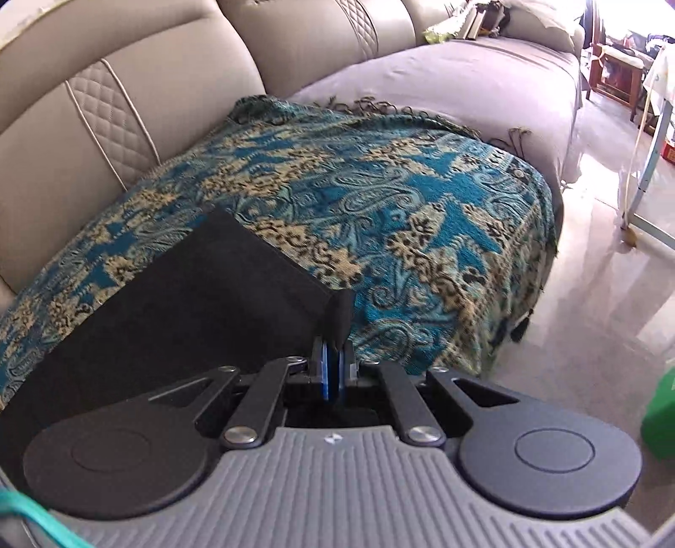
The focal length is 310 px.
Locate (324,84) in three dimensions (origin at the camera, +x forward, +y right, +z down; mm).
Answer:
(614, -22, -407)

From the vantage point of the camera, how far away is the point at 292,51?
592mm

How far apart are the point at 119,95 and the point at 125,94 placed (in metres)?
0.012

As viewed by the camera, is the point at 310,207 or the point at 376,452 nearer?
the point at 376,452

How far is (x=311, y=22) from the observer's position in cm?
59.9

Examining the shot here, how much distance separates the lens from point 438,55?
679mm

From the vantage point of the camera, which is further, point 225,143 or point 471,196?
point 225,143

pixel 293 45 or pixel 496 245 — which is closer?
pixel 496 245

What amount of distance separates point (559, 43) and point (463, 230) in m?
1.464

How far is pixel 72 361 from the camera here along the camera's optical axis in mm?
172

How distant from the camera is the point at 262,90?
0.570m

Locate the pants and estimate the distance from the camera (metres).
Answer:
[190,304], 0.202 metres

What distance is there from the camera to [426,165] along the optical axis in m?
0.300

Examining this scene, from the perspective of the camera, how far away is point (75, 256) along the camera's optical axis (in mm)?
276

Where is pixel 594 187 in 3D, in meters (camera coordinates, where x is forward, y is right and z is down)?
(1.129, 1.285, -0.398)

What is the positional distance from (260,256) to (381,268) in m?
0.087

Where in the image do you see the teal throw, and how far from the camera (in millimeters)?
[401, 202], 260 millimeters

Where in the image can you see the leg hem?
(340, 312)

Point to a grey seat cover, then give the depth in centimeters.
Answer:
(464, 72), 55.8 centimeters

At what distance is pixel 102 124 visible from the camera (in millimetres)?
373

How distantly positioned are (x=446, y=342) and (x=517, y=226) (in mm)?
141
